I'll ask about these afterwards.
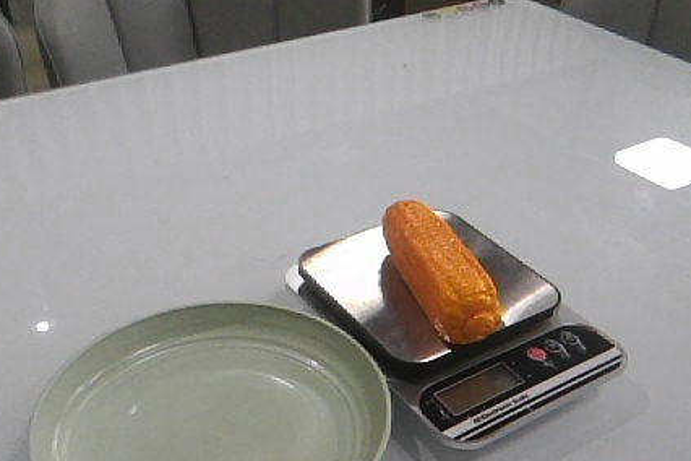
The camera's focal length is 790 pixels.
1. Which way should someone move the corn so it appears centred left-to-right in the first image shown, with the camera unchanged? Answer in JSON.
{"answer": "left"}
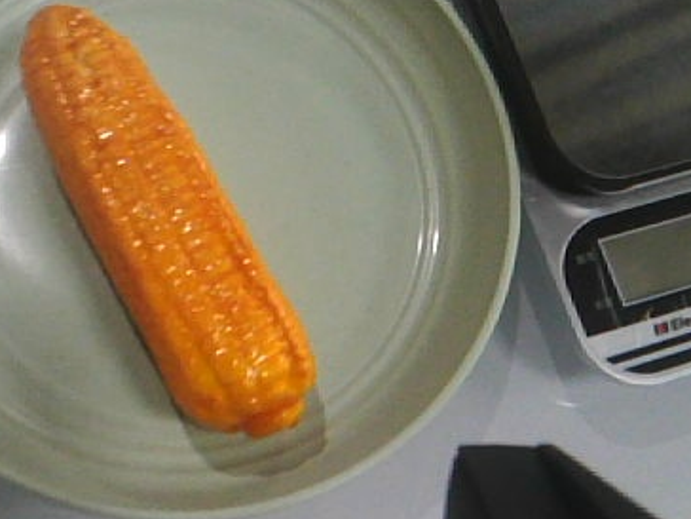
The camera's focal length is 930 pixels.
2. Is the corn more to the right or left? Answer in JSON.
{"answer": "left"}
